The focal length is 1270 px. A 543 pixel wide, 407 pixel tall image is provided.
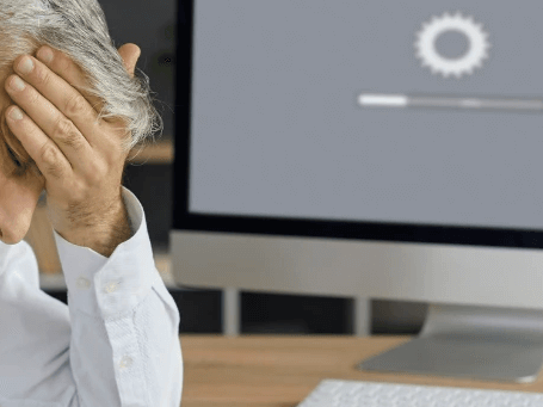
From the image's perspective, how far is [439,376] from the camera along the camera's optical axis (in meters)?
1.31

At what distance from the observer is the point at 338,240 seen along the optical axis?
137cm

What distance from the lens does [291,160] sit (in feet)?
4.51

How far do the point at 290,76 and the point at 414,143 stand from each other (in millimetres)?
151

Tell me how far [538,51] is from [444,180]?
0.16 metres

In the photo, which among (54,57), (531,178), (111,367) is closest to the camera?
(54,57)

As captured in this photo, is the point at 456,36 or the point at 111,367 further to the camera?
the point at 456,36

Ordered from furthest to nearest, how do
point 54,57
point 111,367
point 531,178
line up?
point 531,178 > point 111,367 > point 54,57

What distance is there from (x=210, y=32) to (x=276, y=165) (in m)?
0.16

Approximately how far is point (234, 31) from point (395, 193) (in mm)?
248

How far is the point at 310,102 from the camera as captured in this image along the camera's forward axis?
4.47 feet

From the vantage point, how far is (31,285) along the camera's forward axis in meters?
1.17

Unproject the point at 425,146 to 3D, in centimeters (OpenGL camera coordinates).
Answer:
(16, 6, -135)

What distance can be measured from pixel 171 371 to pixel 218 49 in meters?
0.43

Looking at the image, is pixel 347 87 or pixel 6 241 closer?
pixel 6 241

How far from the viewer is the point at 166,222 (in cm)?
428

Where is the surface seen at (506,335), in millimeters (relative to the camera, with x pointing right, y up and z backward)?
(264, -149, -1439)

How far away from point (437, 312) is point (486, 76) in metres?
0.30

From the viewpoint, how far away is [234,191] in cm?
139

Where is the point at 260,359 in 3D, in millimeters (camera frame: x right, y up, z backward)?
(-12, -174, -1415)

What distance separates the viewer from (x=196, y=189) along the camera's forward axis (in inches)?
55.3

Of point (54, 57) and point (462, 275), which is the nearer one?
point (54, 57)

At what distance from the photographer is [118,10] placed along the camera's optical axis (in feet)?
14.1
